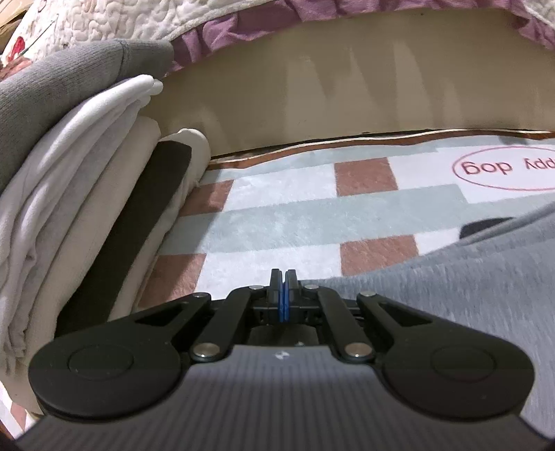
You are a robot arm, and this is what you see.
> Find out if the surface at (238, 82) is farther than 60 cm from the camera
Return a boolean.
false
